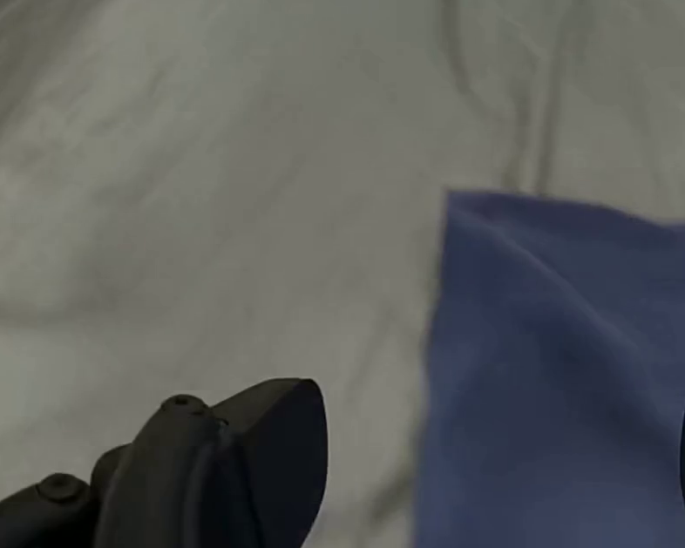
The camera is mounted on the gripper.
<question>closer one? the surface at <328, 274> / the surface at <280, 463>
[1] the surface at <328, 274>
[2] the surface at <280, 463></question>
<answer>[2]</answer>
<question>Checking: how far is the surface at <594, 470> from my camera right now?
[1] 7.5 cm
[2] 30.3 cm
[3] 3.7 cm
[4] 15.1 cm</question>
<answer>[4]</answer>
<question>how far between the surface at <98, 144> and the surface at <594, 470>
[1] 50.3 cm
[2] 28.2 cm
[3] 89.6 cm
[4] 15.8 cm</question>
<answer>[2]</answer>
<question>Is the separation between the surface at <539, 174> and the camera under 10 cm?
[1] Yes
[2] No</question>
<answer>[2]</answer>
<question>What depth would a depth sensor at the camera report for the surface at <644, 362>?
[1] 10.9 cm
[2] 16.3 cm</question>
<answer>[2]</answer>
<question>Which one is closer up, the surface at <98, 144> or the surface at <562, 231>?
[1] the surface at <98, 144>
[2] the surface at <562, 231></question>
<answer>[2]</answer>
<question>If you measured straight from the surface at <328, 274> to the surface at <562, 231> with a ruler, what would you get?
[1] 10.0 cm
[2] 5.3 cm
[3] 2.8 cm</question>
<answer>[1]</answer>
